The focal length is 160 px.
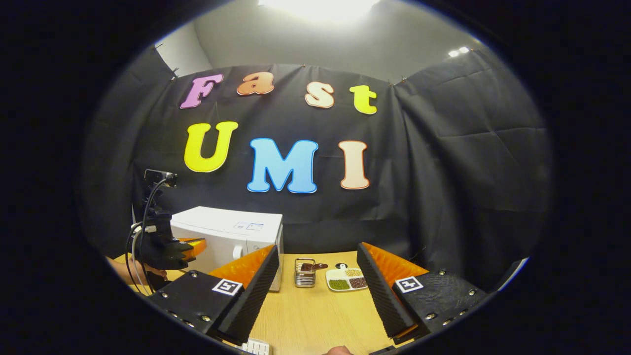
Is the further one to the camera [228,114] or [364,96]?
[364,96]

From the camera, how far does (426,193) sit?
0.694m

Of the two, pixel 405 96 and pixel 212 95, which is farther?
pixel 405 96

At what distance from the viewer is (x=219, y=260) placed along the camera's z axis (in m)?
0.337

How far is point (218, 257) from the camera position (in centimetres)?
33.6

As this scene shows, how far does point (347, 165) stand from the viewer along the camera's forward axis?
2.698 ft

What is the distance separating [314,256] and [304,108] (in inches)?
35.22

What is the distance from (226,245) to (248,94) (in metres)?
0.885

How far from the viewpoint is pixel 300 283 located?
1.364ft

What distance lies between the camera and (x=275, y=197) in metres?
0.739

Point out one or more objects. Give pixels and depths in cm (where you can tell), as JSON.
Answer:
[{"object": "microwave", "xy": [231, 236], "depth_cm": 34.9}, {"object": "desk", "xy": [320, 320]}]

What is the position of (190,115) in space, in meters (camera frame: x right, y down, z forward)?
(-0.767, -0.449, 0.646)

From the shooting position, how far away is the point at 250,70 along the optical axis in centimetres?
75.0

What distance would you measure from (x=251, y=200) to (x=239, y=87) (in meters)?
0.788

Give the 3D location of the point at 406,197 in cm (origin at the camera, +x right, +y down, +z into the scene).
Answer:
(52.2, 11.3, 80.5)

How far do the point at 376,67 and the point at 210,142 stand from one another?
1487 millimetres

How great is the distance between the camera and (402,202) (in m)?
0.805

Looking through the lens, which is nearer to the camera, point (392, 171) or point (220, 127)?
point (220, 127)
